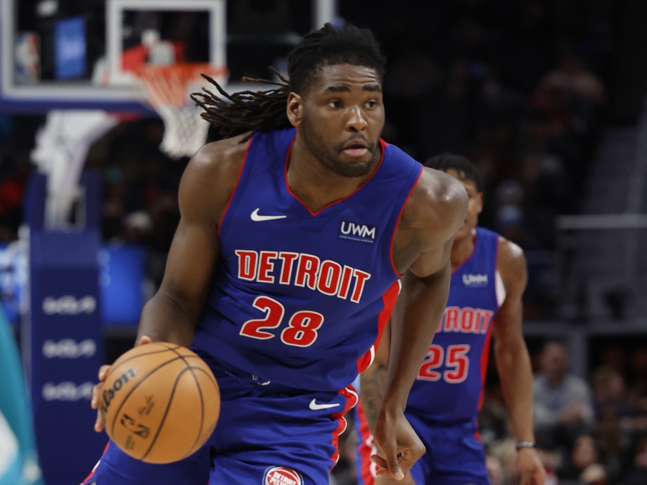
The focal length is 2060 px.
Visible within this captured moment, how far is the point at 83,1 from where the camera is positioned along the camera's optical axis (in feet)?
49.7

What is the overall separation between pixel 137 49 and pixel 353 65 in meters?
9.09

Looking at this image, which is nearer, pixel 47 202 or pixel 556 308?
pixel 47 202

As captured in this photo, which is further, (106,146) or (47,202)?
(106,146)

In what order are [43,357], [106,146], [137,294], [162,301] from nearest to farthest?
[162,301], [43,357], [137,294], [106,146]

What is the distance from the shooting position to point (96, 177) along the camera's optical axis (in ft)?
50.8

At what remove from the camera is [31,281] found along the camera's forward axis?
1494 centimetres

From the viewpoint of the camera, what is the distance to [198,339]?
6.67 m

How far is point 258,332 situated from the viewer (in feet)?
21.2

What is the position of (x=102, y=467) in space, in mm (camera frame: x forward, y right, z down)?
(6344, -682, 694)

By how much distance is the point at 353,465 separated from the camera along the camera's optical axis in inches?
583

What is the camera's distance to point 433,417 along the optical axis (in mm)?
8831

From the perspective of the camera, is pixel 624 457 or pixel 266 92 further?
pixel 624 457

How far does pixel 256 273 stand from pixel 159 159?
57.5 feet

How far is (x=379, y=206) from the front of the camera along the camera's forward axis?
647 centimetres

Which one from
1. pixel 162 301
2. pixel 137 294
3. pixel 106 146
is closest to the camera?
pixel 162 301

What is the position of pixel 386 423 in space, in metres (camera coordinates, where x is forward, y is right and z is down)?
(6.85, 0.21, 0.60)

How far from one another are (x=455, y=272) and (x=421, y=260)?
2314mm

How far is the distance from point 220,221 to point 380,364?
6.50ft

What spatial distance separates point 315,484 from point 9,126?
19.6 meters

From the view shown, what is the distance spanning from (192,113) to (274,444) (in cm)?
757

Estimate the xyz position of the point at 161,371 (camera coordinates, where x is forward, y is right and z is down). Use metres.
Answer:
(5.60, -0.44, 0.35)

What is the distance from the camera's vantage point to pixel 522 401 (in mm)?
9083
